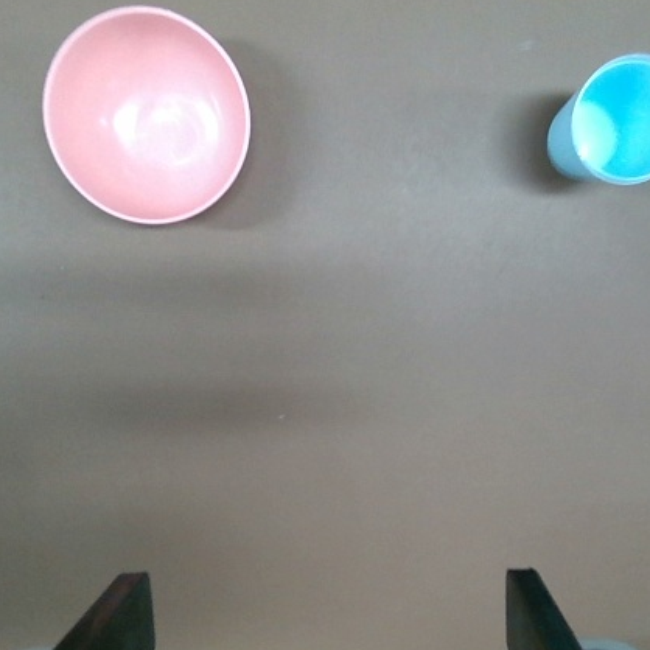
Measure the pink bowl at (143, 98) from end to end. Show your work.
Physical span ≈ 13.4 cm
Edges: (74, 186), (217, 43)
Span in pixels = √((217 - 74)² + (186 - 43)²) = 202 px
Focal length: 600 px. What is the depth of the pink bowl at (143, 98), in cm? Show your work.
Depth = focal length · physical span / span in pixels = 600 · 13.4 / 202 = 39.8 cm
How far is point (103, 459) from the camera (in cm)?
49.4
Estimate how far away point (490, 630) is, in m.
0.54
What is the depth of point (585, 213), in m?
0.47
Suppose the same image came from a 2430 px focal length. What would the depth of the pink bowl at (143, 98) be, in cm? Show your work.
Depth = focal length · physical span / span in pixels = 2430 · 13.4 / 202 = 161.2 cm
